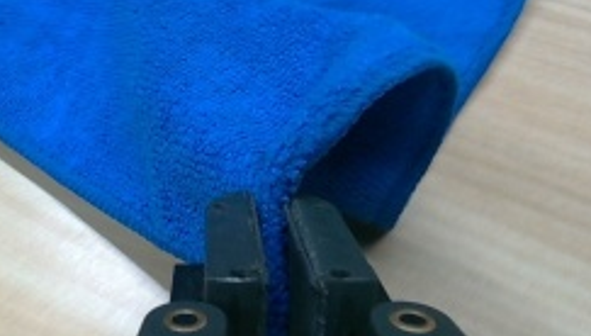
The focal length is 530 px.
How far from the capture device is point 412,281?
0.485 feet

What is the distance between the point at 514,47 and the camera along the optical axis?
0.203 meters

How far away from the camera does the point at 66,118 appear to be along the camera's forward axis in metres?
0.170

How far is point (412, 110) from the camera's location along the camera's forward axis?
0.147 m

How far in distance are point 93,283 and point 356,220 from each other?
0.260 feet

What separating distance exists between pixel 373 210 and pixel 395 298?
2.5 centimetres

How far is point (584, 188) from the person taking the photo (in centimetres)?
16.6

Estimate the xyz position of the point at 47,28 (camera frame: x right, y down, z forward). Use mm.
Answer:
(-93, -52, 190)

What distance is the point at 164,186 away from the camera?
14.2 centimetres

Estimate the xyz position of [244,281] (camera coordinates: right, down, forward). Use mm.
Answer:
(-7, 16, 73)

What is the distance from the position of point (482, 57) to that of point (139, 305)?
5.64 inches

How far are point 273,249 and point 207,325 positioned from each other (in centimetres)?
3.4

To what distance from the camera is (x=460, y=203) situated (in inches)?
6.42

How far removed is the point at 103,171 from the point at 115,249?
2.5 cm

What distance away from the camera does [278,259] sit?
0.097 m

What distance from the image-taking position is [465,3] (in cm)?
21.6

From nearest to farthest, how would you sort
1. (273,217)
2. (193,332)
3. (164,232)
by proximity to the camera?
(193,332) → (273,217) → (164,232)

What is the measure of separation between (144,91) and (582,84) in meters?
0.144

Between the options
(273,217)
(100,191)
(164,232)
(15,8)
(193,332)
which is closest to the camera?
(193,332)

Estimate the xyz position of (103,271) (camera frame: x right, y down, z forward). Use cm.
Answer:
(-5.7, 3.1, 15.0)

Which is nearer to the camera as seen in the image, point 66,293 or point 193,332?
point 193,332

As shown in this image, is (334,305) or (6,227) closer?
(334,305)

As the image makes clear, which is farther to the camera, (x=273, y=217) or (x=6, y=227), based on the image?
(x=6, y=227)
